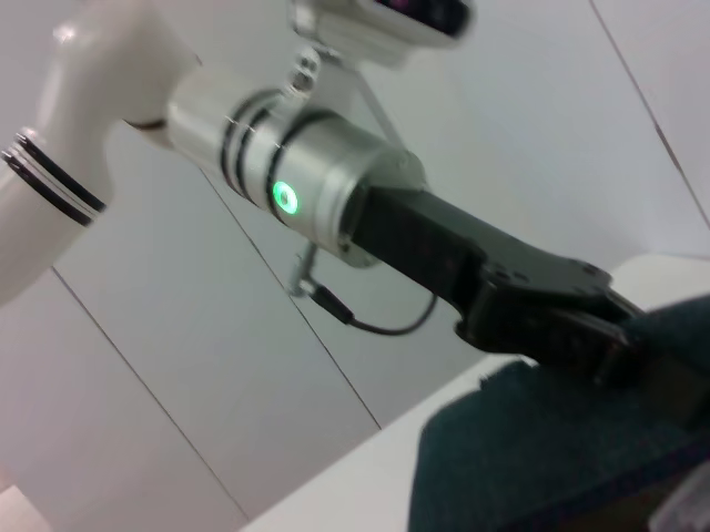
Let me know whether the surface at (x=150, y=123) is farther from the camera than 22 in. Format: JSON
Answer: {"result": false}
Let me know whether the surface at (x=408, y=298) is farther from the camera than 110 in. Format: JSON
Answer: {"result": false}
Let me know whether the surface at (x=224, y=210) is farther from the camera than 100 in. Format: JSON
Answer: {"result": false}
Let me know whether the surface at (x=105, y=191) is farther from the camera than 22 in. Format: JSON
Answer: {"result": false}
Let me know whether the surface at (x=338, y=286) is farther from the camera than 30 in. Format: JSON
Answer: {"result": true}
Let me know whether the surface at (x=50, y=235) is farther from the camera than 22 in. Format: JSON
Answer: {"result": false}
